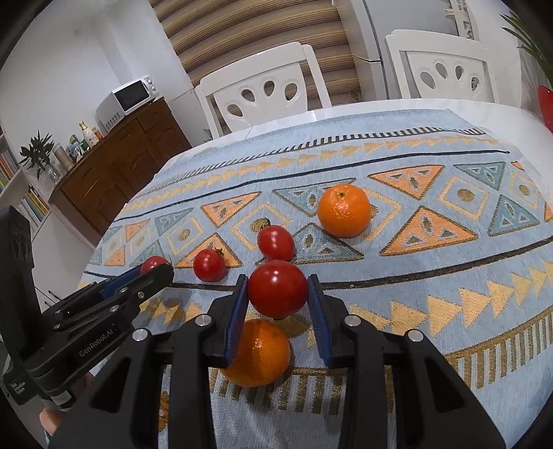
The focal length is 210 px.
Does the big tomato at column 277, row 286 measure less than 65 millimeters from side to side? Return a boolean. -> true
What's the range from the camera to the white microwave? -> 1009 millimeters
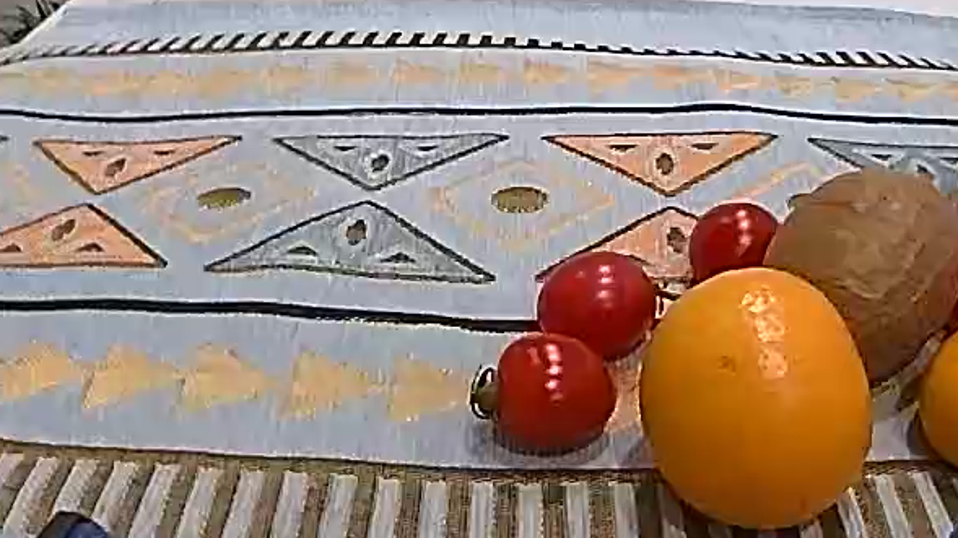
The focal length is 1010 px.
Does the small red fruit at column 545, row 390 measure less than 60 millimeters from side to side? Return a boolean. -> true
What's the range from the camera to the small red fruit at column 545, row 390? -> 224 millimeters
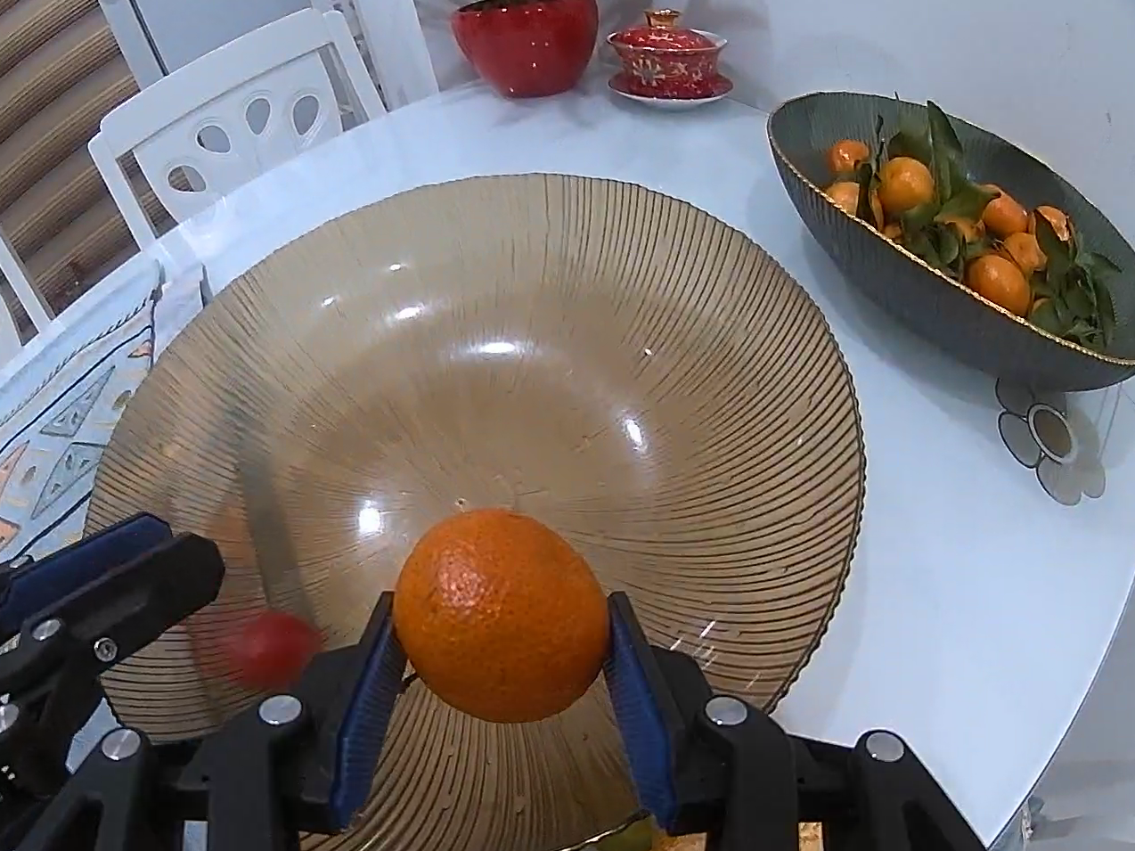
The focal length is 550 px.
Does the orange at column 502, row 612 measure less than 20 millimeters from side to side? Return a boolean. -> false
What's the range from the camera to the red pot at column 532, row 49? -> 422 millimeters
